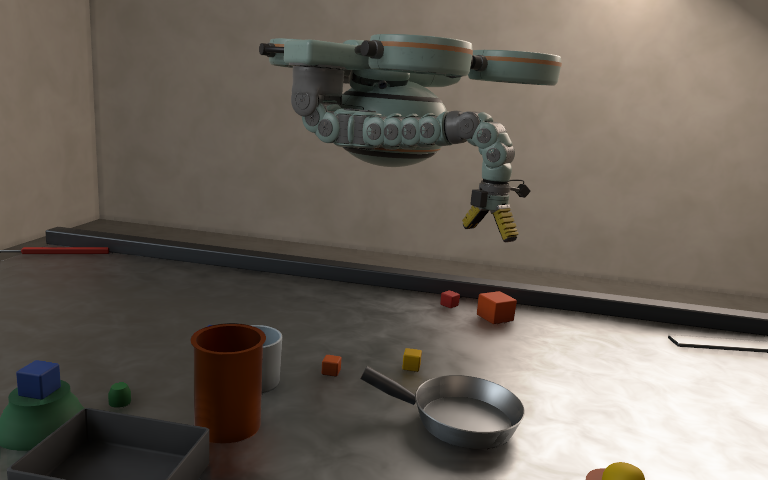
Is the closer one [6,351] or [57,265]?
[6,351]

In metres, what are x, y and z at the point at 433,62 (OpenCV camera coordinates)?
(0.106, -0.379, 1.231)

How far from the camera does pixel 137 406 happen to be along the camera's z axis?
83.1 centimetres

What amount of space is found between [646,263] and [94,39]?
4.877 m

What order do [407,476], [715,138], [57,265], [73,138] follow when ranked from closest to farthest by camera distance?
[407,476], [57,265], [715,138], [73,138]

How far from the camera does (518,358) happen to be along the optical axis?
1085 mm

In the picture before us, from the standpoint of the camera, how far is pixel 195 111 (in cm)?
484.4

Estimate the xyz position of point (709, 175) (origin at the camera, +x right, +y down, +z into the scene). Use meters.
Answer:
(2.440, -0.484, 4.324)

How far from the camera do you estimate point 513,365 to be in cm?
105.4

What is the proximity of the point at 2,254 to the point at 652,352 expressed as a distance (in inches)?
170.96

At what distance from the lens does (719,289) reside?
177.53 inches

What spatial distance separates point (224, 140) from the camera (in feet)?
15.957

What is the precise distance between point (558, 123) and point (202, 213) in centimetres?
306.6

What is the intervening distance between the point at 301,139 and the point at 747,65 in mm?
3360

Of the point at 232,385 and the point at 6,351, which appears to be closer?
the point at 232,385

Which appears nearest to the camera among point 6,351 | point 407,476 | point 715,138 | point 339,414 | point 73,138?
point 407,476

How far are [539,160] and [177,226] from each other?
10.331 ft

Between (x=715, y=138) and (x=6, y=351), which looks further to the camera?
(x=715, y=138)

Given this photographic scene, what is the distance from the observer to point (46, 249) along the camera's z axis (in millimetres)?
1454

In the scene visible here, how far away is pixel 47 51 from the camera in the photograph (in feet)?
14.348

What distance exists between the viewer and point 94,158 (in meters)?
5.061

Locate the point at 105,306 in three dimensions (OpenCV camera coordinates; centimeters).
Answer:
(-56.5, 13.5, 117.0)

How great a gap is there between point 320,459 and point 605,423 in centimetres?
44.5
